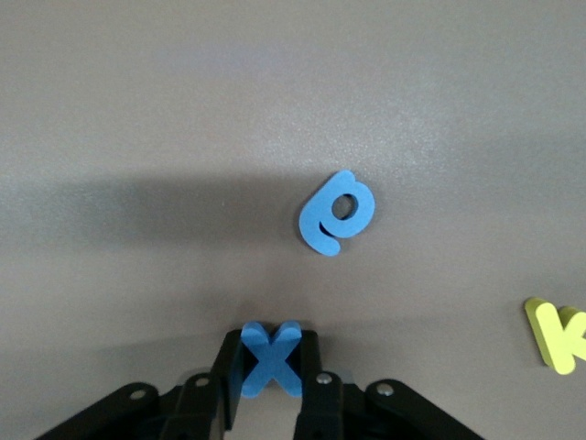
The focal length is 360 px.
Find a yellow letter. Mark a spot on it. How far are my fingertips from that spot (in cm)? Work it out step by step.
Where the fingertips would meet: pixel (271, 350), depth ≈ 16.4 cm
Yellow letter: pixel (558, 332), depth ≈ 14.8 cm
Forward = object depth - fingertip depth = 14.8 - 16.4 = -1.6 cm
Right of the fingertips ≈ 12.2 cm
Down from the fingertips ≈ -1.3 cm
Total distance = sqrt(forward^2 + right^2 + down^2) = sqrt((-1.6)^2 + 12.2^2 + (-1.3)^2) = 12.4 cm
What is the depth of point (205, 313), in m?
0.154
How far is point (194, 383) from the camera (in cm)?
11.5
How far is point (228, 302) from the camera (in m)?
0.153
